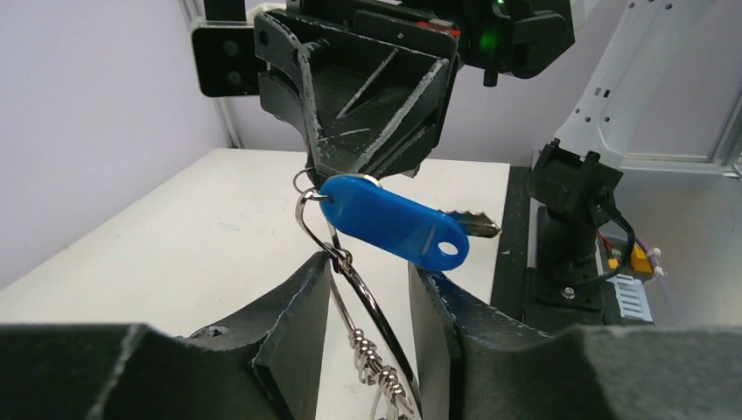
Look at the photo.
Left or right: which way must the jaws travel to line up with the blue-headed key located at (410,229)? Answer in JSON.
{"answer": "right"}
